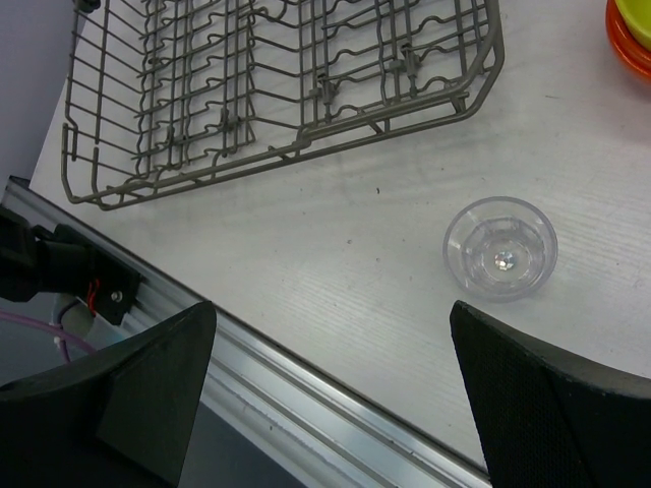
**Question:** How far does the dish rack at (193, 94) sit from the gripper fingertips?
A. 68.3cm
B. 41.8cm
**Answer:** B

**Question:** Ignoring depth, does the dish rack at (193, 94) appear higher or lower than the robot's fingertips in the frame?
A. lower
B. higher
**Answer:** B

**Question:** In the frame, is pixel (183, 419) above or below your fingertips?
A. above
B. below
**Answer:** B

